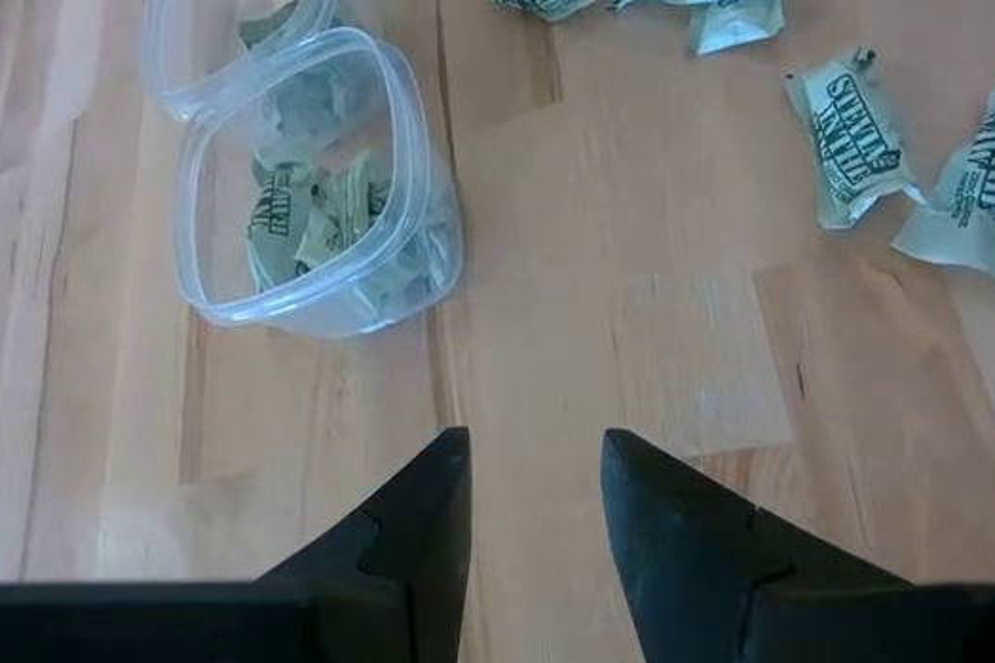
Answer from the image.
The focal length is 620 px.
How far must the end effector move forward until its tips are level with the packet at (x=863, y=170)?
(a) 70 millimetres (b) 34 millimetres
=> (a) 70 millimetres
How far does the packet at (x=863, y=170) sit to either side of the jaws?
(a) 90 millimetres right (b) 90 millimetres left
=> (a) 90 millimetres right
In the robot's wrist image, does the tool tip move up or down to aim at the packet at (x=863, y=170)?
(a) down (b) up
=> (b) up
